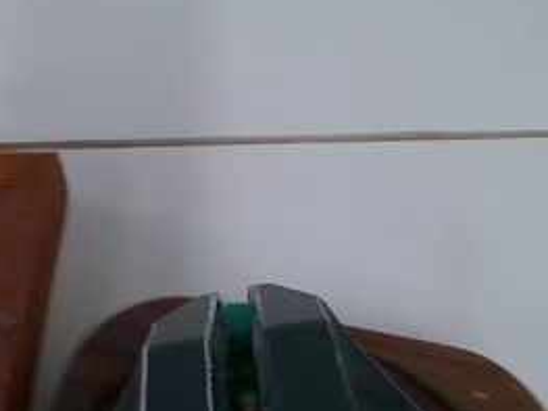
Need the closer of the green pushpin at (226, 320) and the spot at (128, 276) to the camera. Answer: the green pushpin at (226, 320)
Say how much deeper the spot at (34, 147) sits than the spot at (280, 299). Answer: approx. 97 millimetres
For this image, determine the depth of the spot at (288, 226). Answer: approx. 182 millimetres
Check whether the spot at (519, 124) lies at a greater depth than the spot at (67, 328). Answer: yes
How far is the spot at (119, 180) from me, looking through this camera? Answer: approx. 185 millimetres
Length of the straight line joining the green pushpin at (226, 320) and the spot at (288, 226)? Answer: approx. 91 millimetres
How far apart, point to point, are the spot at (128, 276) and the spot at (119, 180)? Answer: approx. 26 millimetres
